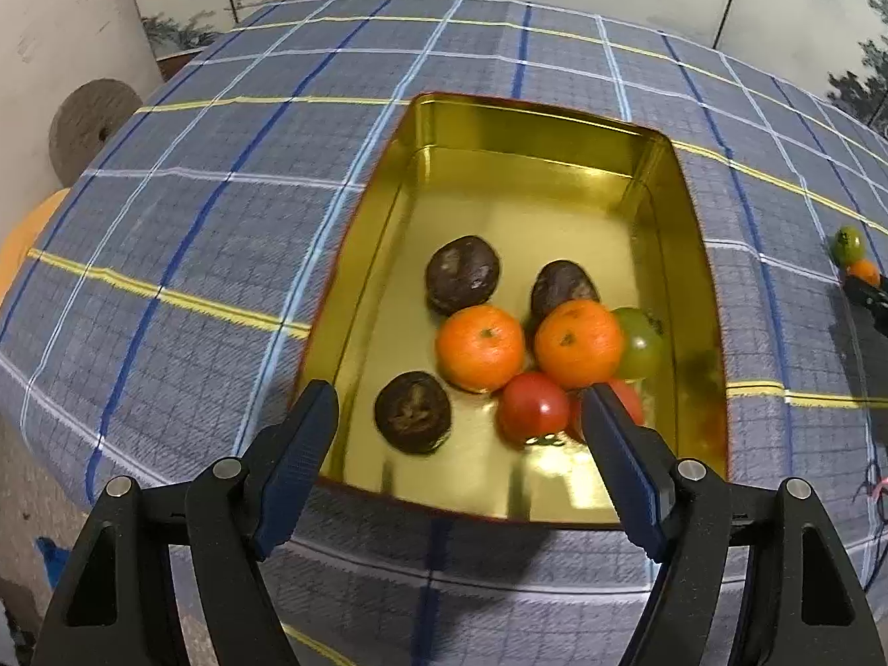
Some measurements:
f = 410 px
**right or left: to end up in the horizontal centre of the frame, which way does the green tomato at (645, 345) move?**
left

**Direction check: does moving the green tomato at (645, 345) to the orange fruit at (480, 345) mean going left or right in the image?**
left

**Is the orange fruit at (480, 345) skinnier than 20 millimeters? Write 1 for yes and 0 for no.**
0

